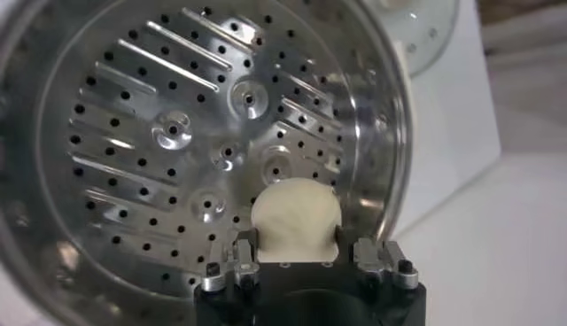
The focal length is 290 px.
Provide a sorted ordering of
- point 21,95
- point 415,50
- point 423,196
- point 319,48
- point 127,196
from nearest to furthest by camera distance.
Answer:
point 21,95
point 127,196
point 319,48
point 415,50
point 423,196

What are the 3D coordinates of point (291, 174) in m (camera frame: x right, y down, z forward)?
(0.005, 0.006, 0.298)

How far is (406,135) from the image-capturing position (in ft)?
0.847

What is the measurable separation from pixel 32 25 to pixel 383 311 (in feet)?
0.764

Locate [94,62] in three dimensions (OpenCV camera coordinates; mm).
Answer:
(-144, -79, 217)

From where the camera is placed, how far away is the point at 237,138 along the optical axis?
0.273 metres

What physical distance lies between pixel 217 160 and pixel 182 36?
0.356 feet

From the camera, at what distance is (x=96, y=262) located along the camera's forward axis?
0.780 feet

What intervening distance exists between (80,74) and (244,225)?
0.603 feet

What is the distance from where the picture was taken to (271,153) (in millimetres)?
288

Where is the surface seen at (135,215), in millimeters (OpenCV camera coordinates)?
(-128, 40, 248)

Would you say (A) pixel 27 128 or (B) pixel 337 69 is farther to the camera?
(B) pixel 337 69

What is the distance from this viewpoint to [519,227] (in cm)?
48.5

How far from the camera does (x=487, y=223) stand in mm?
517

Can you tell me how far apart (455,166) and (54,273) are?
2.166ft

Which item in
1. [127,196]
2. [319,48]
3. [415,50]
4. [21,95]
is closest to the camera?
[21,95]

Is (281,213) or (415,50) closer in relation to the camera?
(281,213)

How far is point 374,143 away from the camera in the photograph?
0.295 m

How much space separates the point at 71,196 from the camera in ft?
0.735

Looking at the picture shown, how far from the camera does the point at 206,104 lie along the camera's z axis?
0.258 metres

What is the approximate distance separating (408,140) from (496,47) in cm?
131.0

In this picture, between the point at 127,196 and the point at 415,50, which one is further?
the point at 415,50

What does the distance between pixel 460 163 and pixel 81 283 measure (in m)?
0.658
